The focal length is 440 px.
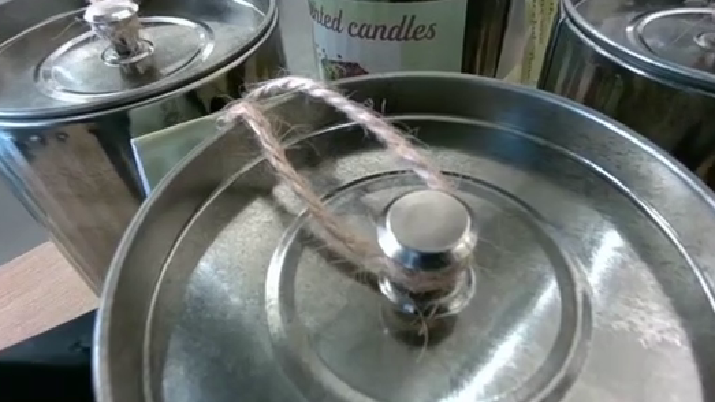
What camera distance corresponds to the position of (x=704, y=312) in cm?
7.0

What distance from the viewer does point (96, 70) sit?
102mm

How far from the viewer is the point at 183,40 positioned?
0.110 m

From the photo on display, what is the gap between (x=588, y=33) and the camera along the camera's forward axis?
9.4 centimetres

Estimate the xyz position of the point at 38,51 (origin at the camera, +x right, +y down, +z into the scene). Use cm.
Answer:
(-7.9, -3.7, 10.9)

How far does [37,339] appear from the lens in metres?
0.064

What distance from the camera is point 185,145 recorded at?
0.310 feet

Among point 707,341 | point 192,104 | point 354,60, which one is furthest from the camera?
point 354,60

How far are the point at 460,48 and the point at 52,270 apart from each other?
165mm

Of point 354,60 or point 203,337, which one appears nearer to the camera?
point 203,337

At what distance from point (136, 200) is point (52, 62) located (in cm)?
4.0

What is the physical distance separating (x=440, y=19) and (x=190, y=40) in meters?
0.073

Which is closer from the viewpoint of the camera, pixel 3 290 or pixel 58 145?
pixel 58 145

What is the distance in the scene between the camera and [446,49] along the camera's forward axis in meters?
0.139

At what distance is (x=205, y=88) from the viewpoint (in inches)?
3.85

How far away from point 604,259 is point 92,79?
11.3 centimetres

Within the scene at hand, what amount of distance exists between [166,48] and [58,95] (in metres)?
0.026

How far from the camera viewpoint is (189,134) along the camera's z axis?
95 millimetres

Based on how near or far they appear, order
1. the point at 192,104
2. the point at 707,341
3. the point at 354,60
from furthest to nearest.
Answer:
the point at 354,60
the point at 192,104
the point at 707,341

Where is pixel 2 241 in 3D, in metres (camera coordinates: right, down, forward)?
(-1.146, 0.130, 1.440)

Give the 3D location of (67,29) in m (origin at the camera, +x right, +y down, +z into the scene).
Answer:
(-0.076, -0.045, 0.115)

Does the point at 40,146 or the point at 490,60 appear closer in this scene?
the point at 40,146

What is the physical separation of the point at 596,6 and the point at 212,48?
0.096 metres
